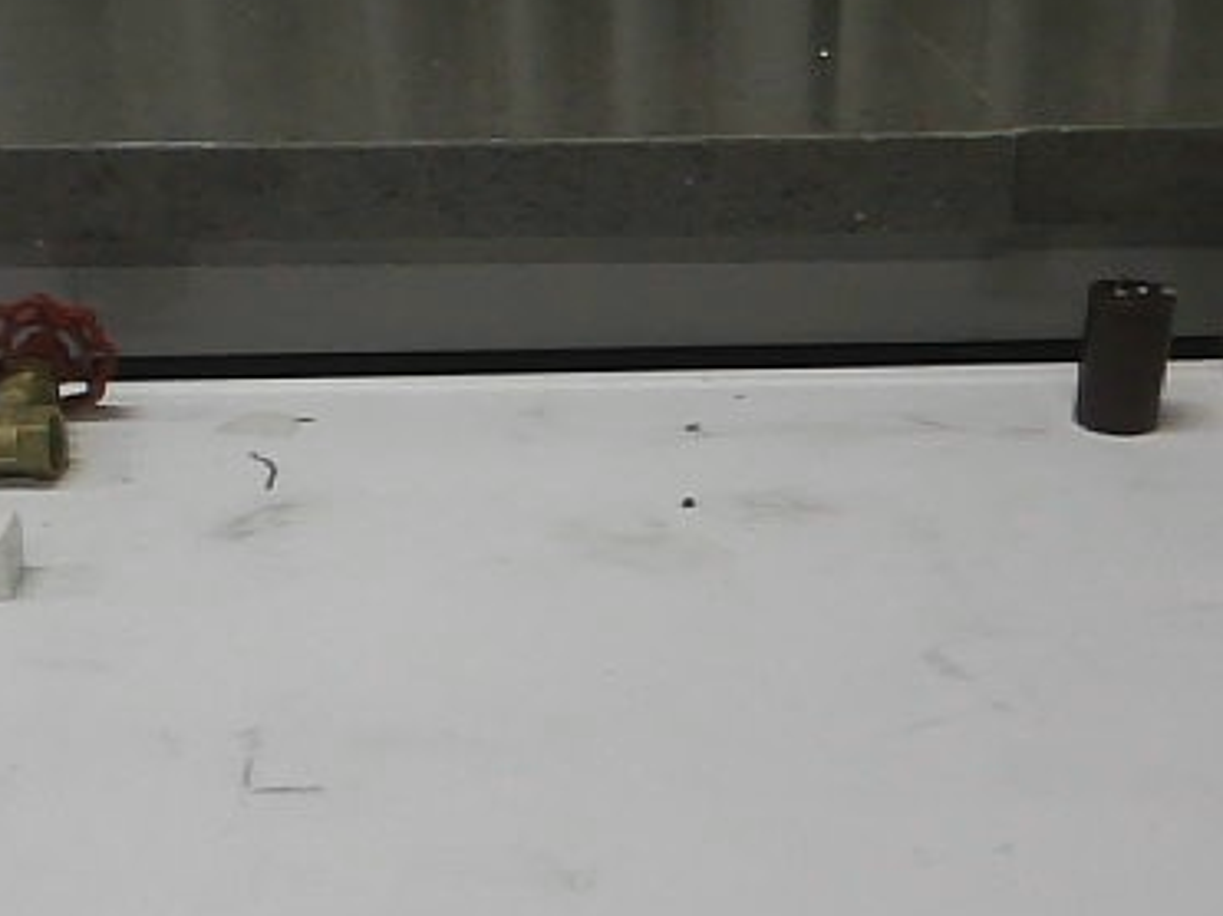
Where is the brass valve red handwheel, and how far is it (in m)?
(41, 354), 0.600 m
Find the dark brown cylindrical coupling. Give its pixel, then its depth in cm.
(1122, 324), 57.6 cm
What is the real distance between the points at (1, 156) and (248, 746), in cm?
31.2
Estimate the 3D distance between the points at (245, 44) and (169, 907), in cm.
100.9
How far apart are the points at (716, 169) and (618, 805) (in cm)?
30.2
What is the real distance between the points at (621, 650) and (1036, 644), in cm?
11.8
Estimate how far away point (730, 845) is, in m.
0.382
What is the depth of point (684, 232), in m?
0.632
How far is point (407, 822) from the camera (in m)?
0.390
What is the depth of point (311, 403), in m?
0.637
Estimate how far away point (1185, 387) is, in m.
0.638
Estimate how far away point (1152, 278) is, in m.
0.659
